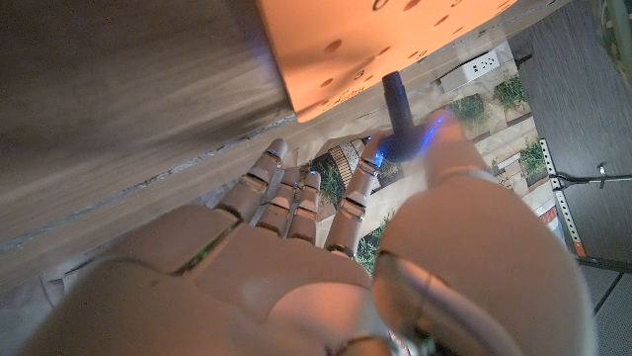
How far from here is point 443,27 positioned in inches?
5.95

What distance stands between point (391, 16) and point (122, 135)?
5.14 inches

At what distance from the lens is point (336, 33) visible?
0.290ft

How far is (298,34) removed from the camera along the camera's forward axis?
78 millimetres

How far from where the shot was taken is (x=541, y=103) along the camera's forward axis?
1426 mm

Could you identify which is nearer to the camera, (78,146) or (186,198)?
(78,146)

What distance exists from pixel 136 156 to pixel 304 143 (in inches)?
13.84

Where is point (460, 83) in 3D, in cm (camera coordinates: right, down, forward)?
(37.1, -24.8, 58.2)

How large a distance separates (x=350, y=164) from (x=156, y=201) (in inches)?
14.38

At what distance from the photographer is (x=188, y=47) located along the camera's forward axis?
0.231 ft

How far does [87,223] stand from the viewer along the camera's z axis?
205mm

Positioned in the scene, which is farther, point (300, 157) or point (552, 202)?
point (552, 202)

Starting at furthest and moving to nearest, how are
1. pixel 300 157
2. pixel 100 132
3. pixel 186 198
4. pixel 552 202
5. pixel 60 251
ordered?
pixel 552 202, pixel 300 157, pixel 186 198, pixel 60 251, pixel 100 132

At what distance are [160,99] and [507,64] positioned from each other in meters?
0.942

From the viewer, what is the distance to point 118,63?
0.064 m

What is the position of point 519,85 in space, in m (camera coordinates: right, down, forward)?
(0.633, -0.293, 0.700)

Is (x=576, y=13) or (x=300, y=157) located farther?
(x=576, y=13)

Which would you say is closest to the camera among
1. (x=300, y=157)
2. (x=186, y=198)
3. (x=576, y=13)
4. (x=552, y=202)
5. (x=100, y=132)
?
(x=100, y=132)

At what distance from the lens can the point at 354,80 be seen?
0.525ft

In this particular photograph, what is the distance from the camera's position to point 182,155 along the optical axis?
0.161 meters

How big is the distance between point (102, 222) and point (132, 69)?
0.245m

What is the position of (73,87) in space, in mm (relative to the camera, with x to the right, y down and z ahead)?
(-71, -26, 63)

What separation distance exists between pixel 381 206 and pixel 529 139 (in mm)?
577
